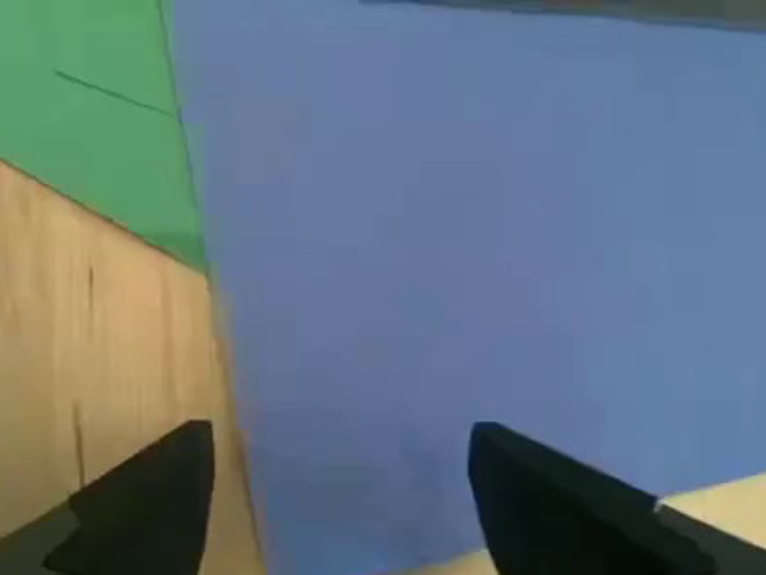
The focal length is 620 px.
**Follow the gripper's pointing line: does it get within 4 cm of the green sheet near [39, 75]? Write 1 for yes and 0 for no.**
0

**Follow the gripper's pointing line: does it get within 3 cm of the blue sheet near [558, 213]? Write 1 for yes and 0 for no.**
0

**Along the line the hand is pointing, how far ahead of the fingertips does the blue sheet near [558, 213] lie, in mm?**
approx. 42 mm

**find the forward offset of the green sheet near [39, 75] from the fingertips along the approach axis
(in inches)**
approx. 1.6 in

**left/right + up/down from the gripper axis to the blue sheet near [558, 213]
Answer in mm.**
46 mm to the right, then 35 mm up

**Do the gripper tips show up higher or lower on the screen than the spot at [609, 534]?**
higher

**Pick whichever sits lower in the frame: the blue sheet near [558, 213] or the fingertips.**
the fingertips

